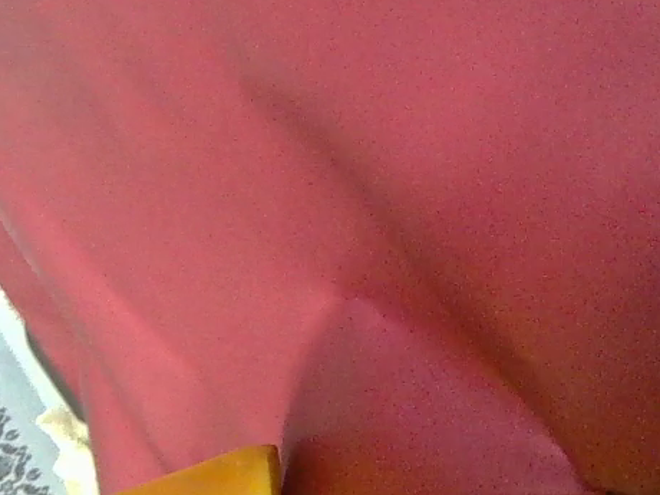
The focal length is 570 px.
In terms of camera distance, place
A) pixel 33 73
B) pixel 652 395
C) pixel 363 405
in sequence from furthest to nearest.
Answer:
pixel 33 73, pixel 363 405, pixel 652 395

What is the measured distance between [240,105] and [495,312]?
0.054 m

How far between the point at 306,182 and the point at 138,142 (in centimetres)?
4.9

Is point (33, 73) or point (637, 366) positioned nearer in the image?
point (637, 366)

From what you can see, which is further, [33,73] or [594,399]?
[33,73]

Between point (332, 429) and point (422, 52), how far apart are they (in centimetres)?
5.7

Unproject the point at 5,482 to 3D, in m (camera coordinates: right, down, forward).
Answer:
(-0.385, 0.279, 0.672)

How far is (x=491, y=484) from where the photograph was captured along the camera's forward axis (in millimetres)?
72

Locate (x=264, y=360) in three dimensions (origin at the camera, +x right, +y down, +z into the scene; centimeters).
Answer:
(-1.3, 2.2, 11.1)

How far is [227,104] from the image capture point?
3.82 inches

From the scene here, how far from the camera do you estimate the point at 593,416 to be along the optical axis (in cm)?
6.5

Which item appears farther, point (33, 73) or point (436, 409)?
point (33, 73)

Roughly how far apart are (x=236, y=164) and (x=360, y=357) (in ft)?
0.135

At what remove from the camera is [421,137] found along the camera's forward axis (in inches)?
2.72

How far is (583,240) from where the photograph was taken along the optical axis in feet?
0.200

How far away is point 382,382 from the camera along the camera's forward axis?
0.082 metres

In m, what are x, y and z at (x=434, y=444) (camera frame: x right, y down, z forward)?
(0.014, 0.027, 0.076)

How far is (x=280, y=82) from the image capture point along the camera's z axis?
3.29 inches

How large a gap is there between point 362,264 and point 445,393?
0.074ft

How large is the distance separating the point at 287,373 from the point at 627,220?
0.065m

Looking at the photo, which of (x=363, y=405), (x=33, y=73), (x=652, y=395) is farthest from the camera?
(x=33, y=73)

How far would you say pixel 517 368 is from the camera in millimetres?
70

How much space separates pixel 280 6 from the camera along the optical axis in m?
0.078
